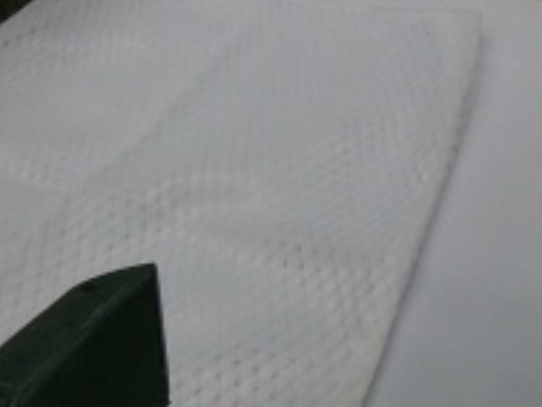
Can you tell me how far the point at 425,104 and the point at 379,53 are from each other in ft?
0.178

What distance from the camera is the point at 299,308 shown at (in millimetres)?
222

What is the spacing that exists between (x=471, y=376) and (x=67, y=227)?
170 millimetres

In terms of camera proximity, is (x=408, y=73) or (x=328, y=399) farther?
(x=408, y=73)

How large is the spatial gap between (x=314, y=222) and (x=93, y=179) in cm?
10.3

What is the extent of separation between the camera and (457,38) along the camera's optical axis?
0.339 meters

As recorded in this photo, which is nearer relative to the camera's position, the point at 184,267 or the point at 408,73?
the point at 184,267

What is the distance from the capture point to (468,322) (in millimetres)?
207

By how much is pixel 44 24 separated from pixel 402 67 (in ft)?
0.696

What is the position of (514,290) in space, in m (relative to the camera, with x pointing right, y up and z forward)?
(0.088, -0.031, 0.214)

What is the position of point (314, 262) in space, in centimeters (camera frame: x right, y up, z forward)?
(1.7, -2.2, 23.7)

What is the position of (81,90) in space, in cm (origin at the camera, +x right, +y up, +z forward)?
(-9.5, 5.8, 34.6)

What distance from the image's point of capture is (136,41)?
377mm

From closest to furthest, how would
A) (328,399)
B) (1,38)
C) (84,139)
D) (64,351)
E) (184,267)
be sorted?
(64,351)
(328,399)
(184,267)
(84,139)
(1,38)

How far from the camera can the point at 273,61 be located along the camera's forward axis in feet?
1.141

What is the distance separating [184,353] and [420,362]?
0.079 m

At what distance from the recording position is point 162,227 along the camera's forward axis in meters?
0.261

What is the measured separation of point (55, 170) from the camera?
0.298 m

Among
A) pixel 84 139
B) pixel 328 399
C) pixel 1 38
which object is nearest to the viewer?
pixel 328 399

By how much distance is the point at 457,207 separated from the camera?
25.0 cm

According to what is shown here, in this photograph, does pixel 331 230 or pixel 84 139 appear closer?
pixel 331 230

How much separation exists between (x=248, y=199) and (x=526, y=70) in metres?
0.167

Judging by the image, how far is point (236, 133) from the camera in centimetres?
30.3
